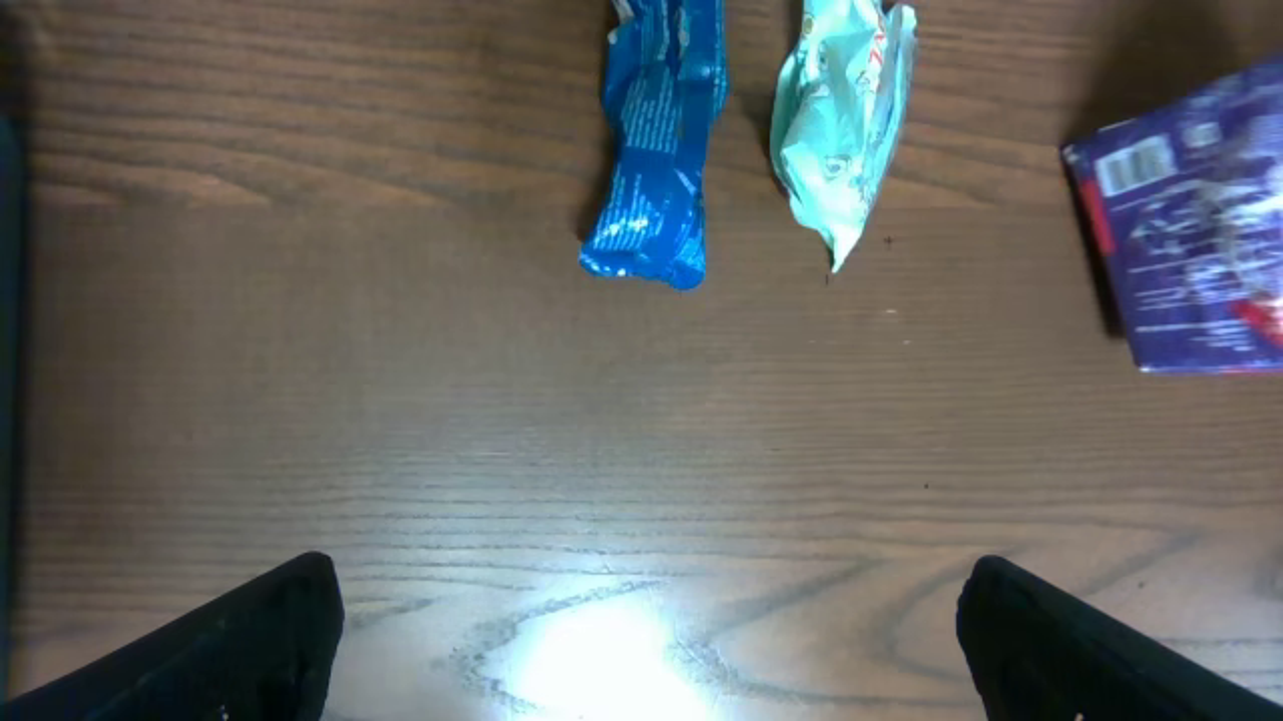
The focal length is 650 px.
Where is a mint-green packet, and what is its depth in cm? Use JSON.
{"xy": [848, 67], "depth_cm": 28.1}
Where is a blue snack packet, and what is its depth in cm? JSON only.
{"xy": [1177, 171], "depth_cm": 29.1}
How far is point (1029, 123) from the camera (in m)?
0.335
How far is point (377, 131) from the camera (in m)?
0.290
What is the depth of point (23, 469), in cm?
27.6
